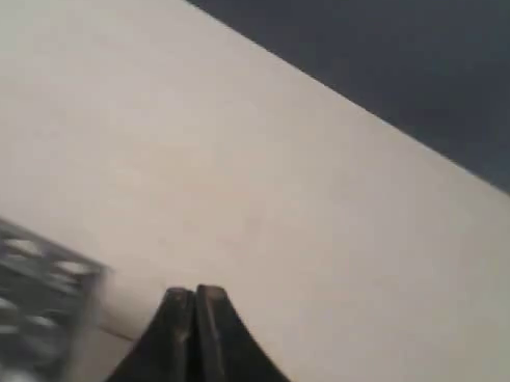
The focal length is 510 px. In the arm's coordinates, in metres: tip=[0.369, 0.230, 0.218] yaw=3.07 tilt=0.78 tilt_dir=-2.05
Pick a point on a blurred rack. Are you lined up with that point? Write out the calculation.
Blurred rack: pixel (45, 282)
Spot straight below the gripper: (75, 346)
Error right in the image ≈ -0.017 m
Error up in the image ≈ 0.031 m
Image right, in the arm's axes = (cos(yaw), sin(yaw)) = (cos(3.07), sin(3.07)) = (-0.997, 0.072)
Image up, in the arm's axes = (-sin(yaw), cos(yaw)) = (-0.072, -0.997)
Move = error right × image right + error up × image up = -0.017 × (-0.997, 0.072) + 0.031 × (-0.072, -0.997) = (0.015, -0.032) m
New position = tip + move = (0.369, 0.230) + (0.015, -0.032) = (0.384, 0.198) m
Distance to move = √(0.015² + (-0.032)²) = 0.035 m
Lined up (within 0.02 m)? 0.035 ≥ 0.02, so no
